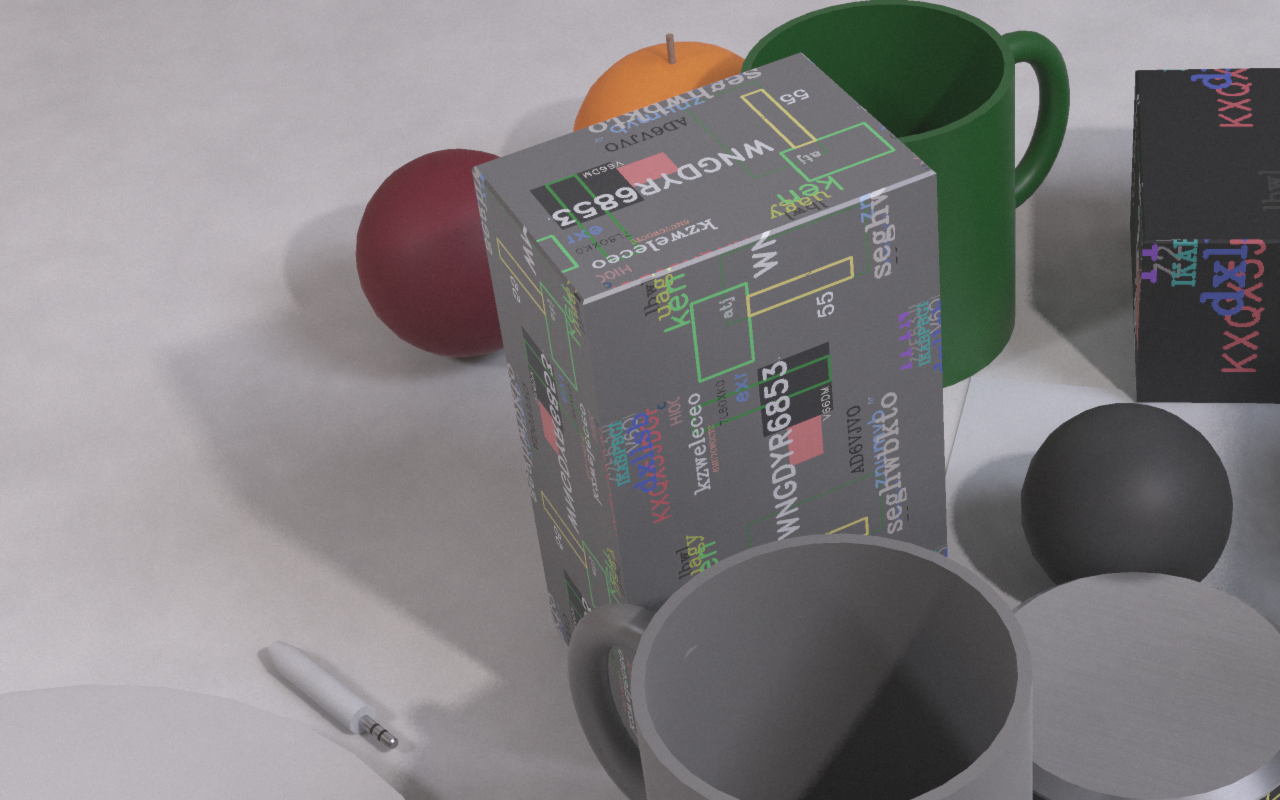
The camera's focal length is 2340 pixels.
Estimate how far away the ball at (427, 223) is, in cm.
74.5
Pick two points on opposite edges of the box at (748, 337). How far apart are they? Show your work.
True span ≈ 11.2 cm
Endpoints: (510, 381), (939, 303)
Apparent span = √((939 − 510)² + (381 − 303)²) = 436 px
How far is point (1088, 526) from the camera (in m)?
0.61
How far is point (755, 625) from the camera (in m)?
0.54
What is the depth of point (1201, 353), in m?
0.70
